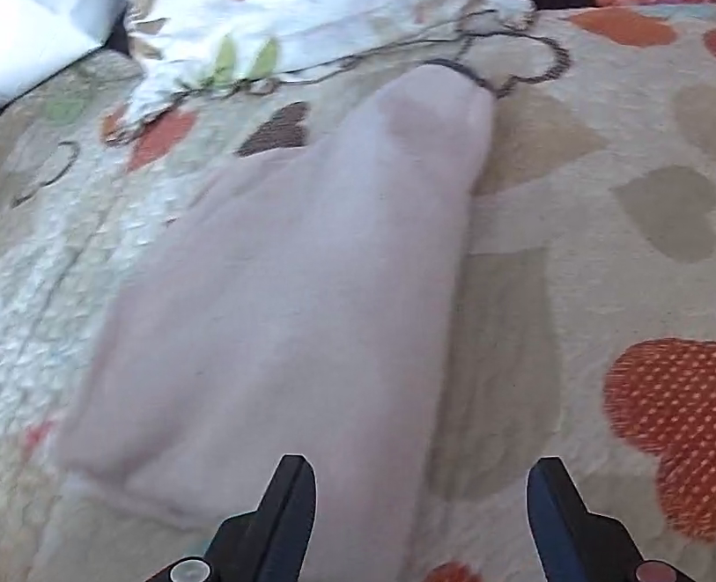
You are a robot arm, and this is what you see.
Which is the far one, the spot at pixel [84, 574] or the spot at pixel [70, 285]?
[1] the spot at pixel [84, 574] [2] the spot at pixel [70, 285]
=> 2
the spot at pixel [229, 309] vs the spot at pixel [342, 318], which is further away
[1] the spot at pixel [342, 318] [2] the spot at pixel [229, 309]
=> 2
What's the depth of the spot at pixel [316, 450] in this frame?
[1] 5 cm [2] 12 cm [3] 8 cm [4] 17 cm
=> 4
How much farther than the spot at pixel [675, 548] is the spot at pixel [565, 146] from the camera?
[1] 4 cm [2] 8 cm [3] 15 cm [4] 29 cm
=> 3
